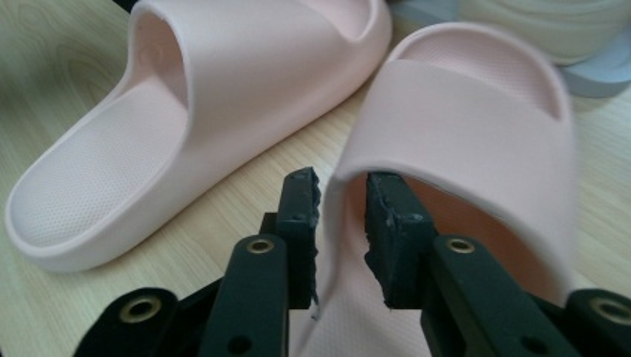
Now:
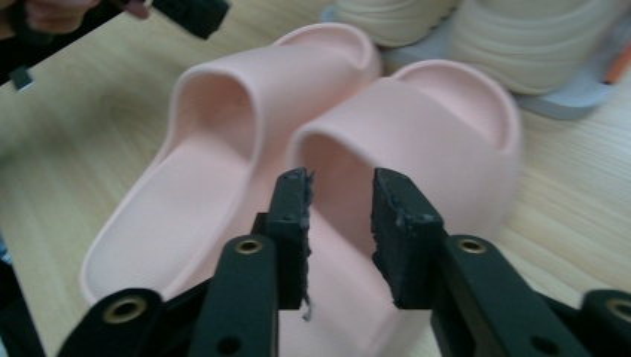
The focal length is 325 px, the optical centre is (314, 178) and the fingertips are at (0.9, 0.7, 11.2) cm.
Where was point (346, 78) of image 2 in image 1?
[326, 49]
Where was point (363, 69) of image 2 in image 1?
[360, 41]
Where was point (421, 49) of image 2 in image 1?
[431, 4]
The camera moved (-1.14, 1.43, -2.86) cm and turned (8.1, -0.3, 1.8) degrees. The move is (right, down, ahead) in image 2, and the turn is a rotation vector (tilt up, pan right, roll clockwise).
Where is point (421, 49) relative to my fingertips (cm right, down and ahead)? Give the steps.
In image 1: (431, 4)
Lens distortion: small
Without the rotation = (431, 4) rotated by (-8.1, 0.3, -1.8) degrees = (421, 56)
Disparity in y = 56 - 49 = 7 px, too small to triangulate
Estimated depth ~ 26.2 cm
Right of the camera = (x - centre x) * depth / focal length = (421 - 314) * 26.2 / 325 = 8.6 cm
Down from the camera = (y - centre y) * depth / focal length = (49 - 178) * 26.2 / 325 = -10.4 cm
Offset = (right, down, depth) - fingertips = (8.6, -10.4, 26.2) - (0.9, 0.7, 11.2) = (7.7, -11.1, 15.0) cm
Between the fingers? no
